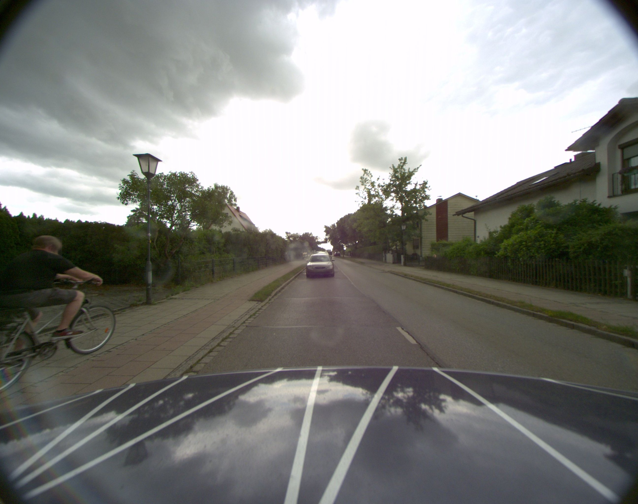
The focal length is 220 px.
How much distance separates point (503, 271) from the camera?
9.95m

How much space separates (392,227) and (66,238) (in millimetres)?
29764

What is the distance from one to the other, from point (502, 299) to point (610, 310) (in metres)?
2.06

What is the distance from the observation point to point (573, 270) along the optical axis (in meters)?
7.02

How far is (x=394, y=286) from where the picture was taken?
34.3ft

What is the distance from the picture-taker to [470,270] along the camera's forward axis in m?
12.0

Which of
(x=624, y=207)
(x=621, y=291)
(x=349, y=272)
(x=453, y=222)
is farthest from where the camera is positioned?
(x=453, y=222)

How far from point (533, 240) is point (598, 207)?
346 cm

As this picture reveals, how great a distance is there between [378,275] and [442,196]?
24.0 meters

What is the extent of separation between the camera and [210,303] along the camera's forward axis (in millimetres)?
7232

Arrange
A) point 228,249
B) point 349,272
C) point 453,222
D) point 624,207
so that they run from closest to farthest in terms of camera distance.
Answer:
1. point 624,207
2. point 228,249
3. point 349,272
4. point 453,222

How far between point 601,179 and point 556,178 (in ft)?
10.9

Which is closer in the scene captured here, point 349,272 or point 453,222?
point 349,272

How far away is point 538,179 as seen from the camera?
1584 cm

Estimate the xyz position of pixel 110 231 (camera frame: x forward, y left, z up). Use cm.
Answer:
(954, 894, 98)

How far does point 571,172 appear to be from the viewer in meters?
11.9

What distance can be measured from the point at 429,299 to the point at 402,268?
42.5 feet

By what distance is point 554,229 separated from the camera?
29.1ft

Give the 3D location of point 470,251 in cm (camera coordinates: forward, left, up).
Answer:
(1211, -811, 16)

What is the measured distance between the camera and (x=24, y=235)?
343 inches

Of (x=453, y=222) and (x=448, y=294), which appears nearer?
(x=448, y=294)

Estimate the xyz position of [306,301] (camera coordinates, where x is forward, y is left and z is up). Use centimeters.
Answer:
(762, 46, -159)

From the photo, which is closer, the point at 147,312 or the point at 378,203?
the point at 147,312
